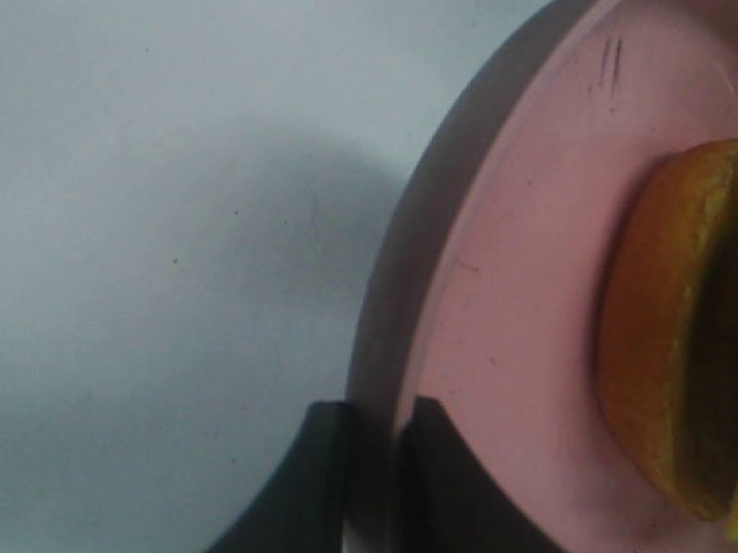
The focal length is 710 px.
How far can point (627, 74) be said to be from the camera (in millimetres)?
163

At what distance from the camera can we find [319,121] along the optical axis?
323mm

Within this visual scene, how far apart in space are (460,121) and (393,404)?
0.046 m

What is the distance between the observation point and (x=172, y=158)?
0.283m

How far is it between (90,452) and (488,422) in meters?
0.195

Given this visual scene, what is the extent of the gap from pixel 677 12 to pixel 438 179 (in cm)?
9.1

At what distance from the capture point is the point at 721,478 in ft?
0.519

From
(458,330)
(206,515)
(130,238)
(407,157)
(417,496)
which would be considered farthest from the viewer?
(407,157)

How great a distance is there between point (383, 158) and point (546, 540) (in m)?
0.289

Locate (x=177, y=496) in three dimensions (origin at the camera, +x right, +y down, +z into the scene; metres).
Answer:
(-0.085, 0.097, 0.316)

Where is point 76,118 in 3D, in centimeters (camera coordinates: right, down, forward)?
(-10.5, -5.7, 25.7)

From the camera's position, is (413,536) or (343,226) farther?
(343,226)

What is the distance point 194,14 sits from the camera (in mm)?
276

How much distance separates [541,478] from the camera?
0.166m

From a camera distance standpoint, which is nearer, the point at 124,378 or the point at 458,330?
the point at 458,330

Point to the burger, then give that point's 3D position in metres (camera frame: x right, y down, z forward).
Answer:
(711, 340), at (0.075, 0.014, 0.157)

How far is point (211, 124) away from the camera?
0.290m

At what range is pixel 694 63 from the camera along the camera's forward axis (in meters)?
0.173
